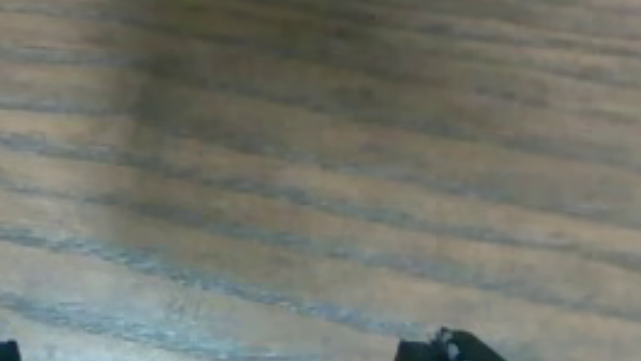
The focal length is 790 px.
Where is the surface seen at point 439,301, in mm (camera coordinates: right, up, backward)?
(26, -27, -189)

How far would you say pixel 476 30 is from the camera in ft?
0.63

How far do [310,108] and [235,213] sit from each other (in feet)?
0.10

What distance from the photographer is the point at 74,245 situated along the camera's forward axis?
17.9 centimetres

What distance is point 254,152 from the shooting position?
185 mm

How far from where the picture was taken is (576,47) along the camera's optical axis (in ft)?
0.64

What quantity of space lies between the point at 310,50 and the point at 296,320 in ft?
0.20

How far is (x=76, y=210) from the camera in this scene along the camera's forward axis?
0.18 m

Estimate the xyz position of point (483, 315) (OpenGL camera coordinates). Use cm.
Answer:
(3.6, -3.0, -19.1)

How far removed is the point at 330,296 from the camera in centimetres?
18.6

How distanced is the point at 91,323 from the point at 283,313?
0.04m

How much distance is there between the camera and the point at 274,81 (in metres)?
0.19

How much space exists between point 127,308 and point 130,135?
4.0 centimetres

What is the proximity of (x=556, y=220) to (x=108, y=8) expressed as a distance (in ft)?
0.38

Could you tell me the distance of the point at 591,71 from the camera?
0.20m

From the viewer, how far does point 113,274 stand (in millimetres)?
180

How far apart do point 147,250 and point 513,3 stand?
104 mm

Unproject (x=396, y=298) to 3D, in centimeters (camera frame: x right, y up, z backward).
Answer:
(1.6, -2.6, -18.8)
